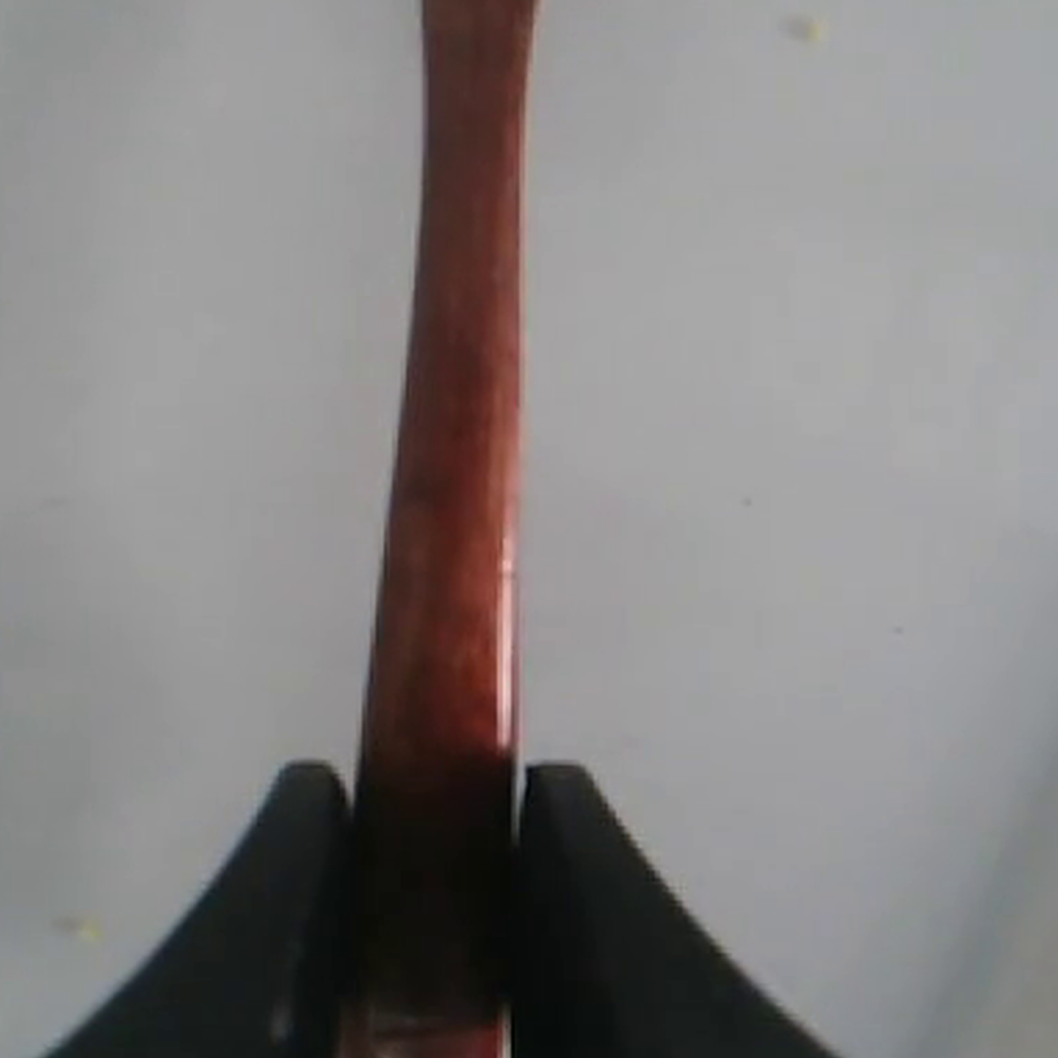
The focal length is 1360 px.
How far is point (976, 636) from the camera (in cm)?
15.0
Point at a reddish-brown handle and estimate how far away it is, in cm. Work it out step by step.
Position in the image: (440, 711)
Edges: (391, 515), (515, 522)
Span in pixels = √((515 − 391)² + (522 − 515)²) = 124 px
Real span ≈ 1.0 cm
Depth = focal length × real span ÷ span in pixels = 1360 × 1.0 ÷ 124 = 11.0 cm
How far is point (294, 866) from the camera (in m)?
0.096
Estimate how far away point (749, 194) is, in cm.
13.9
